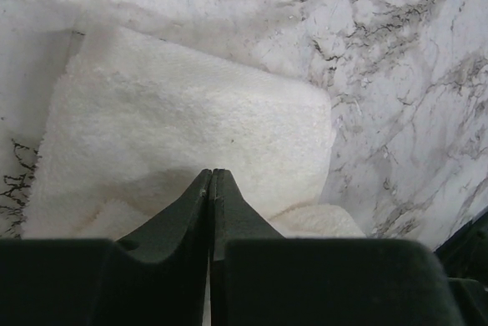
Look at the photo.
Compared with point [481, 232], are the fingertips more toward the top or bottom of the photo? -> top
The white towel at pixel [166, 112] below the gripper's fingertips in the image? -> no
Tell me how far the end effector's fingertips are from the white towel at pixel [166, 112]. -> about 32 millimeters
